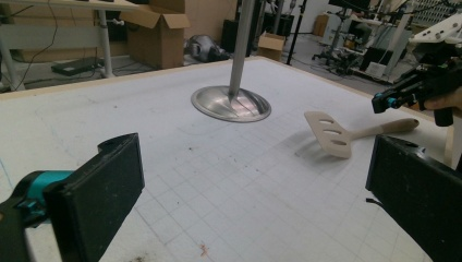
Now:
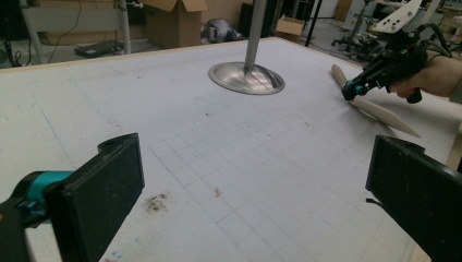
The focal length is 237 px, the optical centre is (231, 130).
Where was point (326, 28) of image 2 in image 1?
[305, 43]
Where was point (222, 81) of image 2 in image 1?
[206, 108]
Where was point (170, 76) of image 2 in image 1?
[150, 104]
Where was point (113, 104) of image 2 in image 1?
[85, 140]
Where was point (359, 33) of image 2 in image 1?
[337, 48]
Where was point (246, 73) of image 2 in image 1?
[231, 99]
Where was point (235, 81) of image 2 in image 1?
[220, 107]
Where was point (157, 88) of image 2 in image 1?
[135, 119]
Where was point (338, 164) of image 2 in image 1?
[333, 201]
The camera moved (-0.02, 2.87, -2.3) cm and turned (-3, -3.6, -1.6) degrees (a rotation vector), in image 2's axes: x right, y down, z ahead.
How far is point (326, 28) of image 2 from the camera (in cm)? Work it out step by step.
In image 1: (305, 43)
Lens distortion: small
Corrected for the turn = (305, 43) rotated by (3, 3.6, 1.6) degrees = (326, 29)
Disparity in y = 29 - 28 = 1 px, too small to triangulate
Depth by eye ≈ 388.3 cm
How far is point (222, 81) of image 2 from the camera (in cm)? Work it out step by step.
In image 1: (206, 108)
Lens distortion: small
Corrected for the turn = (206, 108) rotated by (3, 3.6, 1.6) degrees = (222, 95)
Disparity in y = 95 - 81 = 14 px
Pixels from centre = 95 - 130 = -35 px
Depth = (focal length * move down - pixels from centre * move ahead) / disparity = (237 * 2.87 - (-35) * (-2.3)) / 14 = (680.19 - 80.5) / 14 = 599.69 / 14 = 42.8 cm
